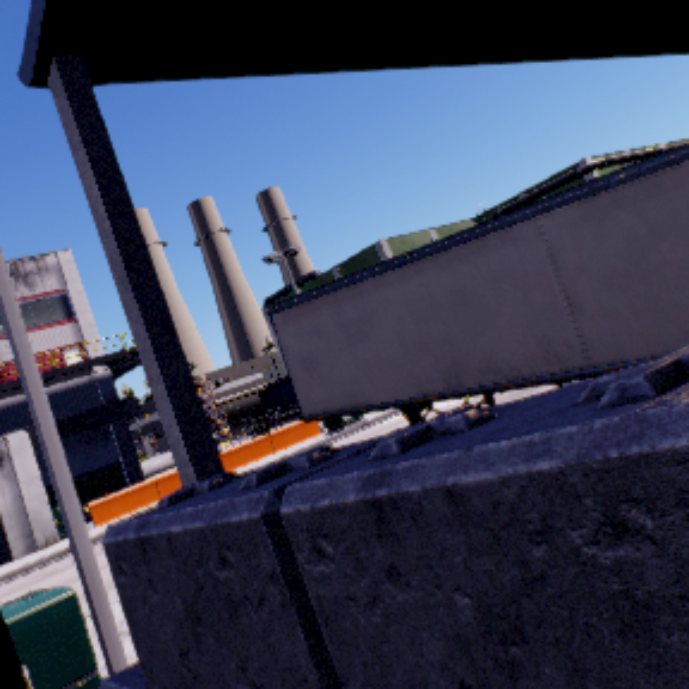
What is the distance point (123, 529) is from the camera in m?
4.41

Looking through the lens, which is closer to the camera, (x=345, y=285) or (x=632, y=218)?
(x=632, y=218)

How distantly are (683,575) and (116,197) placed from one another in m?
4.99

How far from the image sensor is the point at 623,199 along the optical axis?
11476 millimetres

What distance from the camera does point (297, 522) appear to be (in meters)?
3.02

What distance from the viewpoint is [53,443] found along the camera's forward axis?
27.6 ft

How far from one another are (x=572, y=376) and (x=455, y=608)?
35.5ft

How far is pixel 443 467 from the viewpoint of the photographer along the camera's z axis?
244cm

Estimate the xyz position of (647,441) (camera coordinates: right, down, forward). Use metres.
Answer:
(0.68, 0.21, 1.91)

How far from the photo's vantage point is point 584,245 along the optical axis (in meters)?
12.1

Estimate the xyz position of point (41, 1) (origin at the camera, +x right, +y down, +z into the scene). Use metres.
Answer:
(-2.36, -2.68, 5.44)

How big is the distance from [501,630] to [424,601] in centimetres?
29

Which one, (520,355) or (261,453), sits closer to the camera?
(520,355)

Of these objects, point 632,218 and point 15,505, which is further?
point 15,505

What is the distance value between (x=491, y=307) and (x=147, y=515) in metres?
10.1

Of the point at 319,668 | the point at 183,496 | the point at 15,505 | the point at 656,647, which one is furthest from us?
the point at 15,505

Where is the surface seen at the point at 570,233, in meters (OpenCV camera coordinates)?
(3.38, -1.77, 12.20)

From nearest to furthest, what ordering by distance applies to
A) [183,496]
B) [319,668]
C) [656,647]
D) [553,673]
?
1. [656,647]
2. [553,673]
3. [319,668]
4. [183,496]

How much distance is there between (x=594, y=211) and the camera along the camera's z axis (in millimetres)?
11829

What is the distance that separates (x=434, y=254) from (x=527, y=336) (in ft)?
7.29

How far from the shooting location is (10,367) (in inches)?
1566

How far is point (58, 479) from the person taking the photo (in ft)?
27.5

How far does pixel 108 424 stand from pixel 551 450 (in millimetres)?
42852
